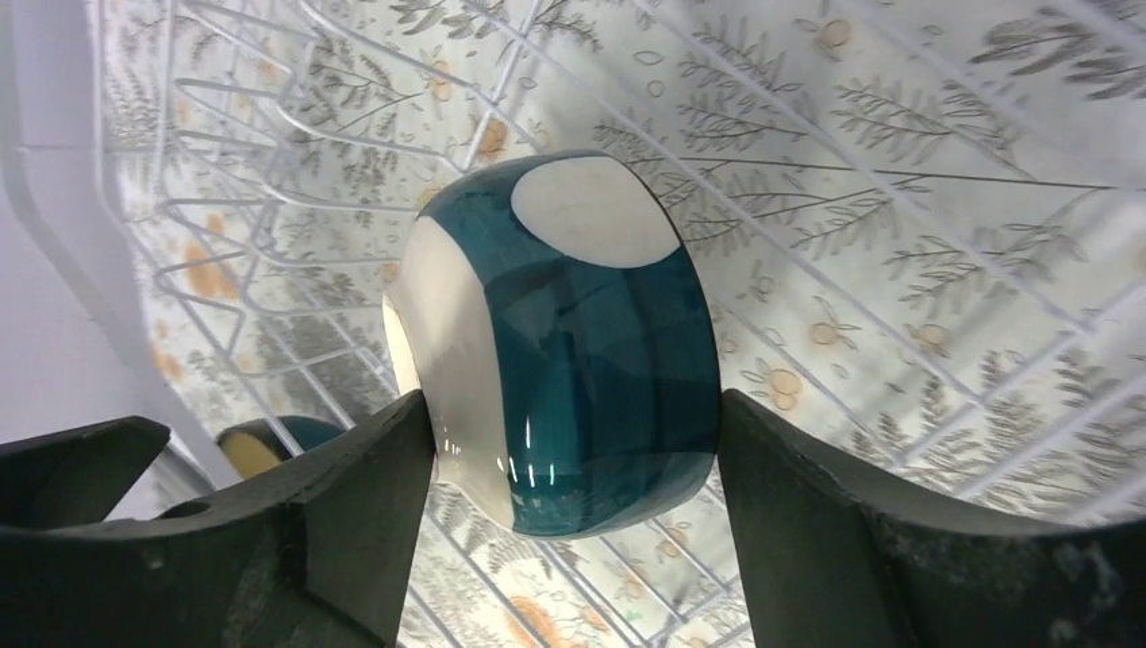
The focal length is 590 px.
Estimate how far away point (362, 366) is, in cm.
36.7
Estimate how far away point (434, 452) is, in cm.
14.2
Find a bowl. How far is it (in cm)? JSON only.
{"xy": [568, 353], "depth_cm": 12.4}
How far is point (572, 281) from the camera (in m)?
0.13
